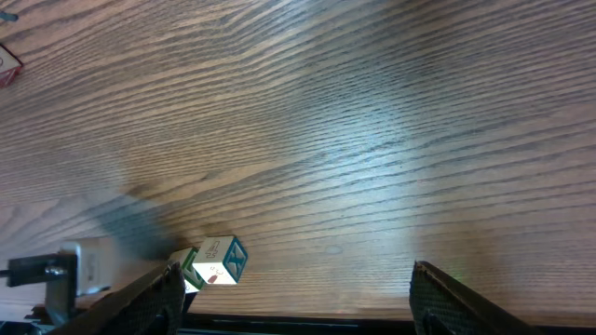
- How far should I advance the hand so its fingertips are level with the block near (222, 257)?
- The block near (222, 257): 12.0 centimeters.
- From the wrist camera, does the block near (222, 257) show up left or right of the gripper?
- I'd say left.
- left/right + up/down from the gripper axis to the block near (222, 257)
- Go 6.0 centimeters left and 9.8 centimeters down.
